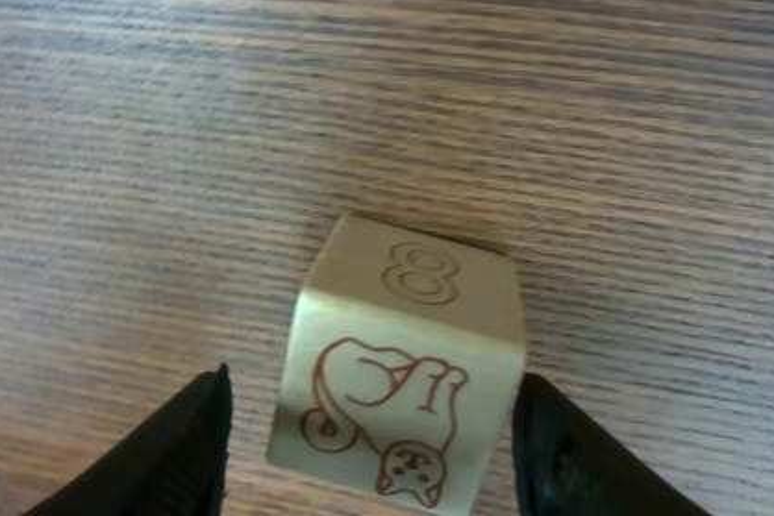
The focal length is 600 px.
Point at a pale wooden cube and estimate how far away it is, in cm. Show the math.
Pixel: (404, 367)
Edge pixels: (292, 336), (513, 396)
Size in the image = √((513 − 292)² + (396 − 336)²) = 229 px
Actual size ≈ 3.0 cm
Distance from the camera = focal length × actual size / size in the image = 600 × 3.0 / 229 = 7.9 cm
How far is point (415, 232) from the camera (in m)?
0.103
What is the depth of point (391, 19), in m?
0.094
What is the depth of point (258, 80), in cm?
10.0
